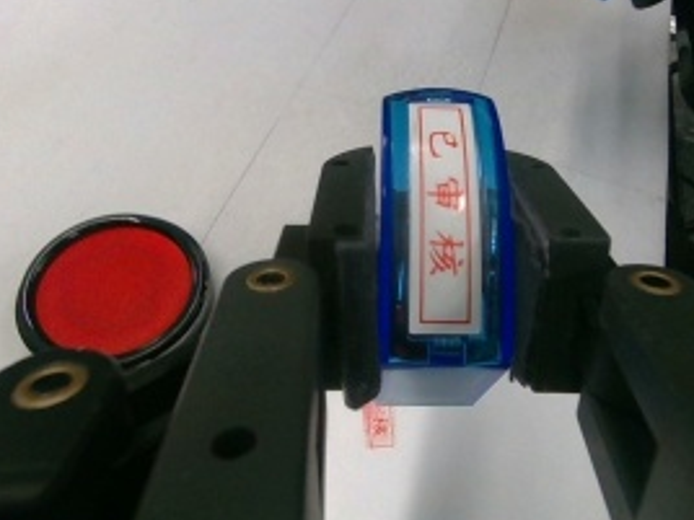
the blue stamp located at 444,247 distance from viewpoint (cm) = 9.3
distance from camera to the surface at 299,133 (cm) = 28.4
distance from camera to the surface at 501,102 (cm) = 30.2
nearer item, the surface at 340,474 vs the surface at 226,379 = surface at 226,379
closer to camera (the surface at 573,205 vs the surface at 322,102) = surface at 573,205
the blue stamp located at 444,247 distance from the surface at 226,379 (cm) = 4.5
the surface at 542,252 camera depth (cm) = 8.3
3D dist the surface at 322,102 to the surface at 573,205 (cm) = 22.4
